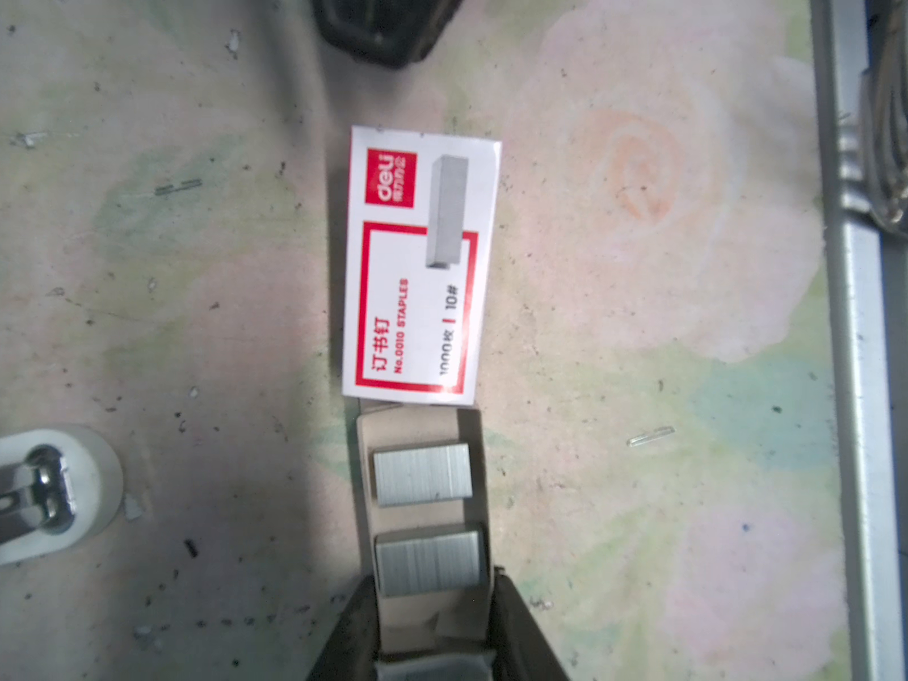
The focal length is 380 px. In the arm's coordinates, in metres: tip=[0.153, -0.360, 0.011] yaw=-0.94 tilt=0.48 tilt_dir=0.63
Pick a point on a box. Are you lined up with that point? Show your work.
Box: at (422, 180)
Going straight down, the gripper lands at: (429, 594)
Offset right in the image: about -0.002 m
Offset up in the image: about 0.089 m
Image right, in the arm's axes = (cos(yaw), sin(yaw)) = (cos(-0.94), sin(-0.94)) = (0.590, -0.808)
Image up, in the arm's axes = (-sin(yaw), cos(yaw)) = (0.808, 0.590)
Move = offset right * image right + offset up * image up = -0.002 * (0.590, -0.808) + 0.089 * (0.808, 0.590) = (0.071, 0.054) m
Target = tip + move = (0.153, -0.360) + (0.071, 0.054) = (0.224, -0.306) m
Length of the move = sqrt(0.071^2 + 0.054^2) = 0.089 m
Lined up (within 0.02 m)? 0.089 >= 0.02, so no
